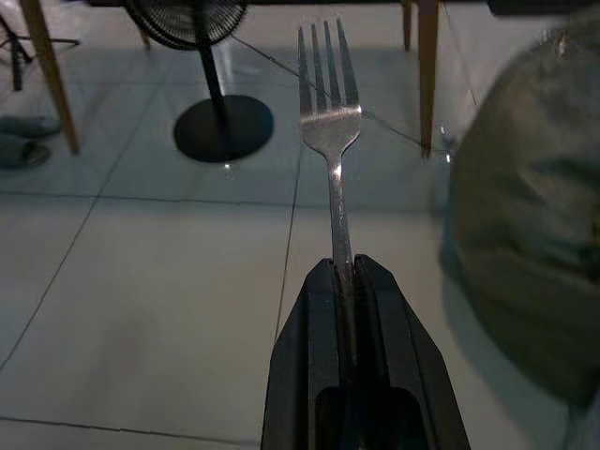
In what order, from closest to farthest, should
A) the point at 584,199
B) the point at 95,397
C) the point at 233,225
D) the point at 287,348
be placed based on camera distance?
1. the point at 287,348
2. the point at 584,199
3. the point at 95,397
4. the point at 233,225

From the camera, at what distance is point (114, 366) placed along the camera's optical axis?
81.0 cm

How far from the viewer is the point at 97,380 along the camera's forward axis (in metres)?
0.798

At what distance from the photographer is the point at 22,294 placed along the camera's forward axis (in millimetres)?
912

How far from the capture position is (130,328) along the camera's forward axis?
850 millimetres

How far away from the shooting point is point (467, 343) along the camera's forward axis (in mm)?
795

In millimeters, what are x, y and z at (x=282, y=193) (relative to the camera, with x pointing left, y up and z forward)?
(47, 77, 1057)

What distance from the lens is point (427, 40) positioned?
89.3 cm

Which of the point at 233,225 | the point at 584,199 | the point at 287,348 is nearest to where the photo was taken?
the point at 287,348

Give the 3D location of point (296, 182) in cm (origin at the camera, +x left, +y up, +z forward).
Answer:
(0.8, 11.1, 108.2)

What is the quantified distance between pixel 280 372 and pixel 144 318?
880 mm

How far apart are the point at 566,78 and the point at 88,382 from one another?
1.036m

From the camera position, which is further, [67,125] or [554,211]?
[67,125]

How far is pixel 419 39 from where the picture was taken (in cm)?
90.0

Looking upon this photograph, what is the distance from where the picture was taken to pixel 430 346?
0.247ft

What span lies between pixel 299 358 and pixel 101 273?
0.993m

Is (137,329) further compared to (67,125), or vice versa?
(67,125)

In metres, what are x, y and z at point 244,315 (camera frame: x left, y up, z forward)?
(0.122, -0.207, 0.848)

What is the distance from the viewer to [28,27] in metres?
0.920

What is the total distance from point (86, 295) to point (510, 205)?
2.957ft

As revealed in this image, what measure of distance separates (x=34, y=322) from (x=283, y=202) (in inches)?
25.50

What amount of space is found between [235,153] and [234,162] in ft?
0.111
